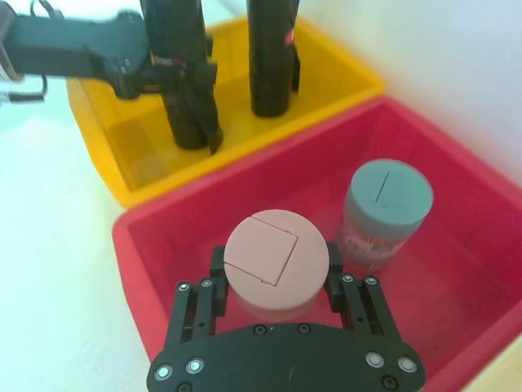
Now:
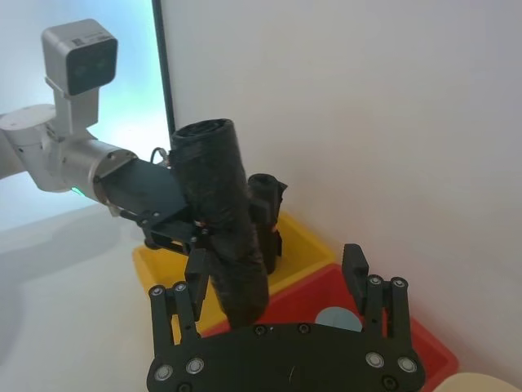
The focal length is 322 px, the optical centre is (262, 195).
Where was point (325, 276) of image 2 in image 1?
[368, 113]
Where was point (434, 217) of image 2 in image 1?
out of view
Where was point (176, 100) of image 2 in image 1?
out of view
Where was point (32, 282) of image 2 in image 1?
out of view
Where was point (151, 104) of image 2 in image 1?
out of view
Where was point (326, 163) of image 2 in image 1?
out of view
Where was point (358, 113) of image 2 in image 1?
out of view
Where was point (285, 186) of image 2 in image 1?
out of view
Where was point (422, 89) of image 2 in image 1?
out of view
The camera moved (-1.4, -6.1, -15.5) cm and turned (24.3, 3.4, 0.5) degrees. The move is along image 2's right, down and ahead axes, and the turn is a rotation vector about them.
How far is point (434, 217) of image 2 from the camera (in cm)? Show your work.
In image 1: out of view, so can't triangulate
Estimated depth ≈ 34.2 cm
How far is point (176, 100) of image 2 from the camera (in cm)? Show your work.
In image 1: out of view, so can't triangulate
Estimated depth ≈ 91.5 cm
